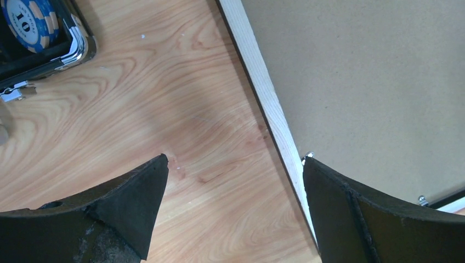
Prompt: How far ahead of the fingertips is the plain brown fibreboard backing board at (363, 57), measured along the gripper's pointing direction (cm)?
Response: 11.4 centimeters.

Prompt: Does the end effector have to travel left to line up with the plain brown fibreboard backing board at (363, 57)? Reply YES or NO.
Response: NO.

